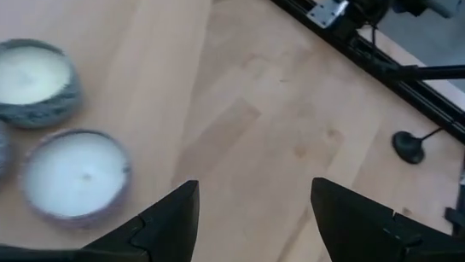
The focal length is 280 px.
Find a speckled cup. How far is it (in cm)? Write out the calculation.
Pixel: (41, 114)
Edge pixels: (11, 39), (40, 127)
Size in the image = sqrt((40 - 11)^2 + (127 - 39)^2) = 93 px
Physical size ≈ 6.6 cm
Depth = focal length * physical size / size in the image = 280 * 6.6 / 93 = 19.9 cm
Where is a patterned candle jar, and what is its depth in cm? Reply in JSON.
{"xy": [26, 84], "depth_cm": 18.4}
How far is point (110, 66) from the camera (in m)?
0.25
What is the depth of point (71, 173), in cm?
16.8
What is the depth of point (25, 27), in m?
0.24
